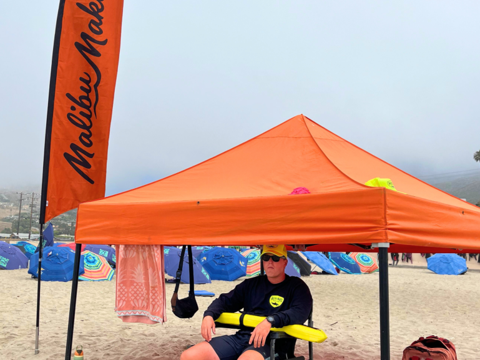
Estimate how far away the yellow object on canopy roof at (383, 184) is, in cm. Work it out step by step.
Edge pixels: (364, 183), (396, 188)
Real size ≈ 22.6 cm
Size in pixels = √((396 - 364)² + (188 - 183)²) = 32 px
Focal length ≈ 490 px
Depth = focal length × real size / size in pixels = 490 × 22.6 / 32 = 346.1 cm
